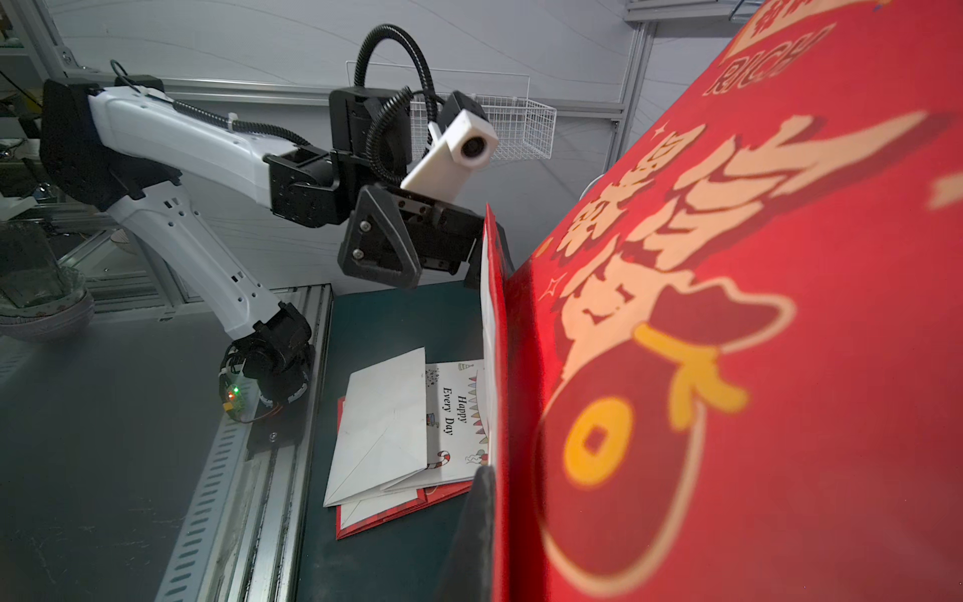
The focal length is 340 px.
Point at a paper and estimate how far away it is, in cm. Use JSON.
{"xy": [379, 448], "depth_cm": 46.1}
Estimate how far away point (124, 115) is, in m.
0.319
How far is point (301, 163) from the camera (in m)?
0.329
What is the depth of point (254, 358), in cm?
48.8
